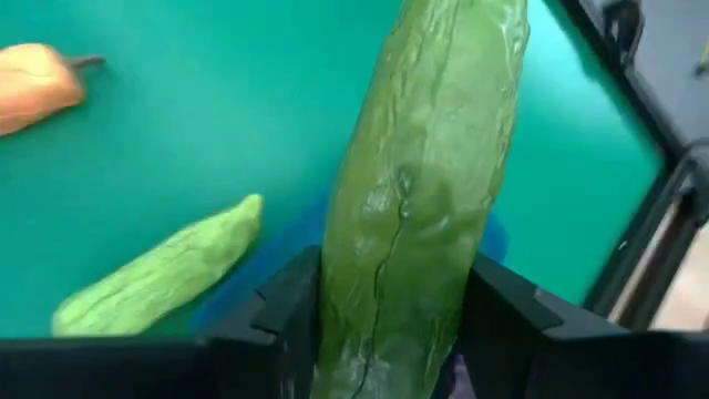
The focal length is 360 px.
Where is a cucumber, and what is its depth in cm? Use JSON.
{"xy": [427, 188], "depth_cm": 8.0}
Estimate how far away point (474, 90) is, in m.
0.081
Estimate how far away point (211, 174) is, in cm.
25.9
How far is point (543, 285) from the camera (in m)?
0.361
